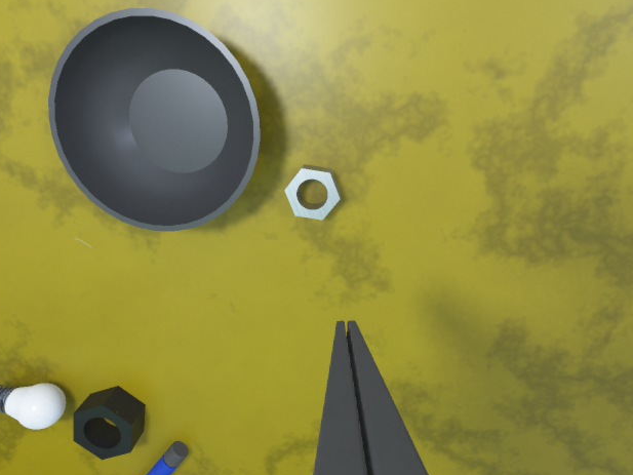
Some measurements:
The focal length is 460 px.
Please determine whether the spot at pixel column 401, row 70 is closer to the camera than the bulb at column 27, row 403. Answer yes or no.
Yes.
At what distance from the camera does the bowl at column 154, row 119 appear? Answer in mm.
244 mm.
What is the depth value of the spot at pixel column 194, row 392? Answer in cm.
30.2 cm.
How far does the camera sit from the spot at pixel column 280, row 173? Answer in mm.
252 mm.
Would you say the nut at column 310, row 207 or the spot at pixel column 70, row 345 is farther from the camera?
The spot at pixel column 70, row 345.
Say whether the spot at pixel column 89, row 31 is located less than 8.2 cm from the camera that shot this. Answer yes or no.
No.
